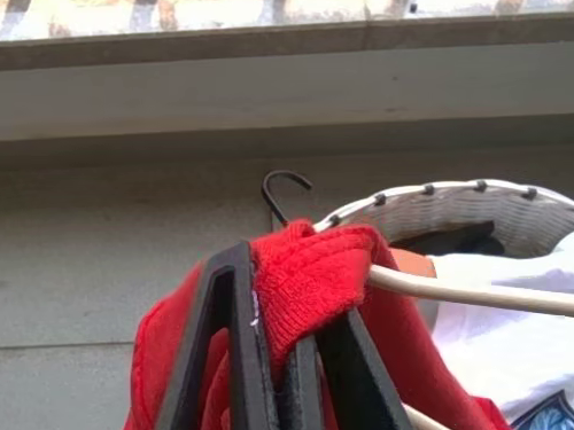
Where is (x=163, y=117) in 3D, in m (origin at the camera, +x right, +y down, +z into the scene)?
(-0.149, -0.115, 0.894)

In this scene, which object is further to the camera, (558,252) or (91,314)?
(91,314)

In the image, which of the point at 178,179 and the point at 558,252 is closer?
the point at 558,252

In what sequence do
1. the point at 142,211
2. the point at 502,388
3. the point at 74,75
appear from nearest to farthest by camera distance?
the point at 502,388, the point at 74,75, the point at 142,211

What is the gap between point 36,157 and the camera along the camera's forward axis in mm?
951

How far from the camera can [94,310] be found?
0.904 m

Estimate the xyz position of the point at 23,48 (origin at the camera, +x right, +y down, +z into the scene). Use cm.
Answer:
(-26.2, -16.4, 73.4)

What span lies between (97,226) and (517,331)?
566 mm

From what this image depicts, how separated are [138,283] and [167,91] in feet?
0.800

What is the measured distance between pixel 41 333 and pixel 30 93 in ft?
0.949

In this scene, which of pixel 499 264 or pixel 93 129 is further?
pixel 93 129

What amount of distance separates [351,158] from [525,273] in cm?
45.4

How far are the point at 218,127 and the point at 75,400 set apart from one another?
374 mm

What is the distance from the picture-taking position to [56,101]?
835mm

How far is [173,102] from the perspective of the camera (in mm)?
859

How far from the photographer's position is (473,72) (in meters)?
0.849

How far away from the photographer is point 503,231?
2.153ft

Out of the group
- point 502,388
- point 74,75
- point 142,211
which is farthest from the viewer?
point 142,211

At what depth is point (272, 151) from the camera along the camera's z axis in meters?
0.990

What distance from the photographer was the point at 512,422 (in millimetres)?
527

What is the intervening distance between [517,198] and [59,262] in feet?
1.857

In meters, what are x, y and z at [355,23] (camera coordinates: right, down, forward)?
(0.061, -0.181, 0.752)

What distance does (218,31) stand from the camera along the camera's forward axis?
0.741m
